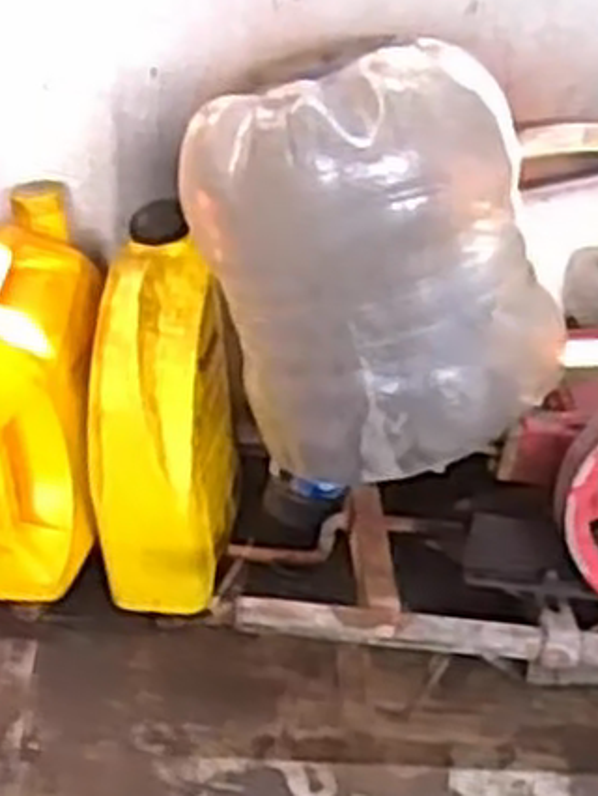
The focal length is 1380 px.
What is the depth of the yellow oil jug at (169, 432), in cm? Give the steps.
Edge pixels: (164, 199), (164, 616)
Actual span ≈ 37.4 cm
Apparent span = 616 − 199 = 417 px
Depth = focal length × actual span ÷ apparent span = 1380 × 37.4 ÷ 417 = 123.8 cm
